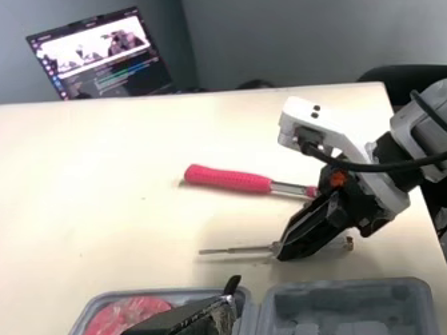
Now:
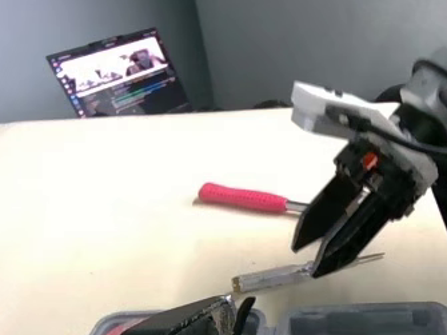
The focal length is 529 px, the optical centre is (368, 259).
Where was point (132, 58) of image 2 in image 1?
[114, 37]
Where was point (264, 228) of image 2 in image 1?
[249, 208]
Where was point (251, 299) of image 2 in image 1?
[237, 277]
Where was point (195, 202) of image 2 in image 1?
[181, 183]
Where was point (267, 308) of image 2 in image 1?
[252, 285]
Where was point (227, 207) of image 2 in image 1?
[213, 188]
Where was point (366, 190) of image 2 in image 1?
moved
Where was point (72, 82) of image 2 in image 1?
[53, 63]
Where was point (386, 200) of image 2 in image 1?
moved
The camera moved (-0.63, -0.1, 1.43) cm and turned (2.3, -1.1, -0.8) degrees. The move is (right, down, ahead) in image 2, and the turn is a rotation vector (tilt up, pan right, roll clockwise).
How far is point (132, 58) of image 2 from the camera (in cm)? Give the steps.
In image 1: (114, 37)
Lens distortion: small
Without the rotation = (114, 37) rotated by (-2.3, 1.1, 0.8) degrees = (133, 60)
Shift in y = 60 - 58 = 2 px, too small to triangulate
Depth ≈ 93.5 cm
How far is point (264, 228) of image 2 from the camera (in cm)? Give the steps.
In image 1: (249, 208)
Lens distortion: small
Without the rotation = (249, 208) rotated by (-2.3, 1.1, 0.8) degrees = (261, 228)
Shift in x = 261 - 264 = -3 px, too small to triangulate
Depth ≈ 48.1 cm
